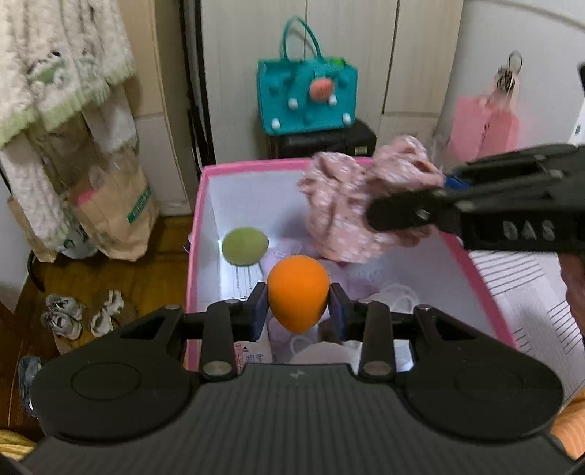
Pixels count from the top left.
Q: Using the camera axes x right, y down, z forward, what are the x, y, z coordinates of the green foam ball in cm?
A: (-5.1, 2.0, 27.5)
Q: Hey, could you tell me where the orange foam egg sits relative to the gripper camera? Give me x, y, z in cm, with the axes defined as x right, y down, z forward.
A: (0.1, 3.4, 13.9)
